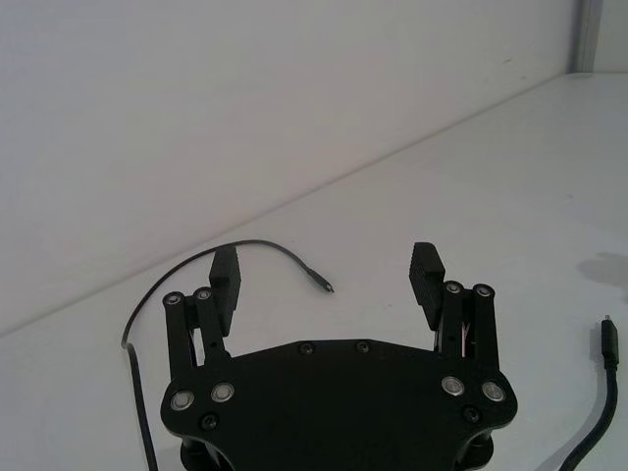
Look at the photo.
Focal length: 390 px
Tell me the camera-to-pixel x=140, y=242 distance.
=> Looks like 478 mm.
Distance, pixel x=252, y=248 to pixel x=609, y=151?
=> It comes to 559 mm.
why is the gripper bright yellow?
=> the gripper is actually black, not yellow.
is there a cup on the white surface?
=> no, there's no cup in view.
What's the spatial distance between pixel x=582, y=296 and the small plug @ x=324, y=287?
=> They're about 248 mm apart.
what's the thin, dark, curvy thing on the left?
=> a cable with a connector
